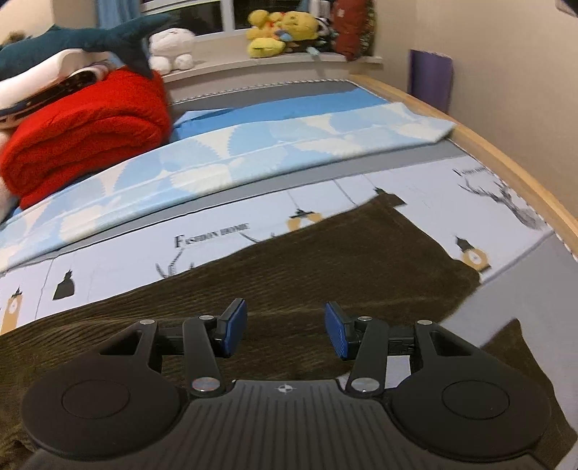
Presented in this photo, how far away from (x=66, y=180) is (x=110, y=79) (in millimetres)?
304

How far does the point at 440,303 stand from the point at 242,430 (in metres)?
0.326

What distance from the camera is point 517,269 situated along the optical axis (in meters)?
0.315

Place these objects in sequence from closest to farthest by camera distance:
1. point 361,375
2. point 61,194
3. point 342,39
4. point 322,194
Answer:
point 361,375 → point 322,194 → point 61,194 → point 342,39

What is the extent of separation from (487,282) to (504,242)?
11.5 cm

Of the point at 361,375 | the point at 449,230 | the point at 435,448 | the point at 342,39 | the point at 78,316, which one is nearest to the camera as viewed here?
the point at 435,448

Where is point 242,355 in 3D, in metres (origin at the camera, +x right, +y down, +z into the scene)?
(-0.048, 0.117, 0.267)

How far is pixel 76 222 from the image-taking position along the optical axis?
17.45 inches

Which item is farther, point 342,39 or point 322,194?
point 342,39

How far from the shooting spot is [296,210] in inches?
17.08

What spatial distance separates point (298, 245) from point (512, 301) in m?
0.328

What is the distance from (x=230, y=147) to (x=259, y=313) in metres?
0.435

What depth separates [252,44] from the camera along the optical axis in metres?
0.895

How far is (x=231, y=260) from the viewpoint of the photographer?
1.166 feet

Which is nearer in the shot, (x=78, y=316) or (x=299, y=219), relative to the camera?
(x=78, y=316)

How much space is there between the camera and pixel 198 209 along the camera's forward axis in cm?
45.3

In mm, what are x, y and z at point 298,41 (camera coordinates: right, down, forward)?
(53, -941, 993)

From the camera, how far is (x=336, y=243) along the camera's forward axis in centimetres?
37.8

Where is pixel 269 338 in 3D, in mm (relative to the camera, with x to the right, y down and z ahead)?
(-19, 101, 280)

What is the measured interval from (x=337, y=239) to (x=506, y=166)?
0.501 metres

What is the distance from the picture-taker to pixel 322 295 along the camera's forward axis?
0.321 metres

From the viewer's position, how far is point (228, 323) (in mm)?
100
